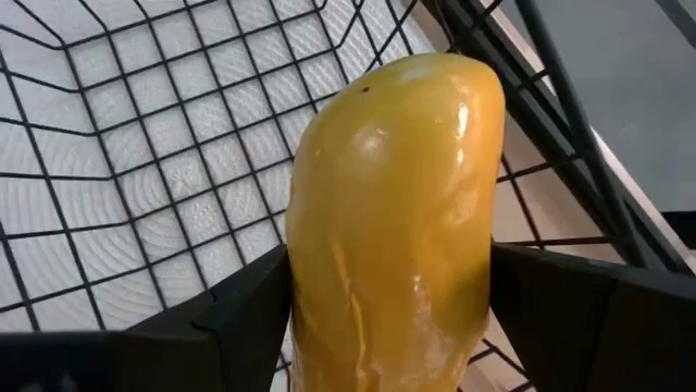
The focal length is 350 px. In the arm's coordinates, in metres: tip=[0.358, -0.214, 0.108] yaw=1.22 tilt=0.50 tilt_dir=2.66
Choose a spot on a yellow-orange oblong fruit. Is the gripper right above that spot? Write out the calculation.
Yellow-orange oblong fruit: pixel (393, 207)
Going straight down, the gripper lands at: (386, 257)
Error right in the picture ~ -0.004 m
Error up in the picture ~ 0.012 m
Picture right, in the arm's axes = (cos(yaw), sin(yaw)) = (cos(1.22), sin(1.22)) = (0.344, 0.939)
Picture up, in the arm's axes = (-sin(yaw), cos(yaw)) = (-0.939, 0.344)
Move = error right * picture right + error up * picture up = -0.004 * (0.344, 0.939) + 0.012 * (-0.939, 0.344) = (-0.013, 0.000) m
Goal = tip + move = (0.358, -0.214) + (-0.013, 0.000) = (0.345, -0.214) m
Length of the move = sqrt((-0.013)**2 + 0.000**2) = 0.013 m
Lined up (within 0.02 m)? 0.013 < 0.02, so yes
